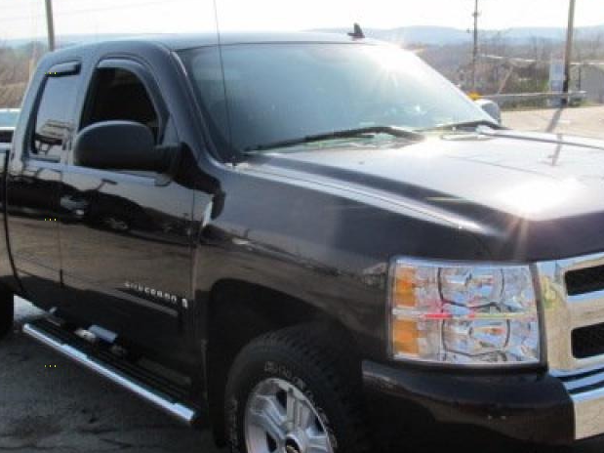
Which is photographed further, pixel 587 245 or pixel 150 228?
pixel 150 228

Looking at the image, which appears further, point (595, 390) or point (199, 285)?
point (199, 285)

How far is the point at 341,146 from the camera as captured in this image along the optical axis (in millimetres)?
3586

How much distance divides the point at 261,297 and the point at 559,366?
1126mm

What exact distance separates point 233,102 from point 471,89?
51309 mm

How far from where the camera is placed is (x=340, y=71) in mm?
4196

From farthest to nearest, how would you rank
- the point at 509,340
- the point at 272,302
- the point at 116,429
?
the point at 116,429 > the point at 272,302 > the point at 509,340

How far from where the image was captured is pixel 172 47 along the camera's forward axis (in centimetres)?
397

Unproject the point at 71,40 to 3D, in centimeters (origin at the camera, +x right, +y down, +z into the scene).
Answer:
(-154, -124, 582)

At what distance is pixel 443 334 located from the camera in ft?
8.16

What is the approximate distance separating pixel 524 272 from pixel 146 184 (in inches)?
73.5

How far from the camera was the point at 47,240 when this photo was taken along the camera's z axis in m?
4.65

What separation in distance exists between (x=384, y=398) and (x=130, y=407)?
2545 mm

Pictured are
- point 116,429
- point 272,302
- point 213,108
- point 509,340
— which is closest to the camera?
point 509,340

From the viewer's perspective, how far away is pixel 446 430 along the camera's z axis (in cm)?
246

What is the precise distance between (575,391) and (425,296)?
0.52 m

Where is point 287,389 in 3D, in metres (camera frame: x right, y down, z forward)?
(-0.05, 0.57, 2.97)

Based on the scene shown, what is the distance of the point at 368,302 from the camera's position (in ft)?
8.58

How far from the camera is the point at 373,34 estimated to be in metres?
5.32

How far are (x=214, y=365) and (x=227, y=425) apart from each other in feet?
0.90

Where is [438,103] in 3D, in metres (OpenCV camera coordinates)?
(0.71, -0.64, 4.42)

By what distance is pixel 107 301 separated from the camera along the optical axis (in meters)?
4.17

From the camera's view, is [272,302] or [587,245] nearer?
[587,245]
